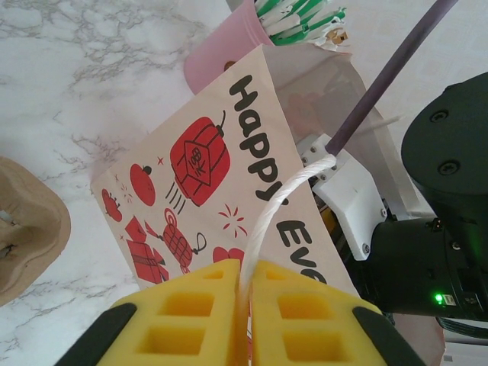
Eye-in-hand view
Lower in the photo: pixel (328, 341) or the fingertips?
pixel (328, 341)
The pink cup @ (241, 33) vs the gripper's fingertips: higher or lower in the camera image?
higher
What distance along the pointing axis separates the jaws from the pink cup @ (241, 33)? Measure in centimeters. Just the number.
35.8
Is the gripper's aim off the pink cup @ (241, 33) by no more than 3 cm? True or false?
false
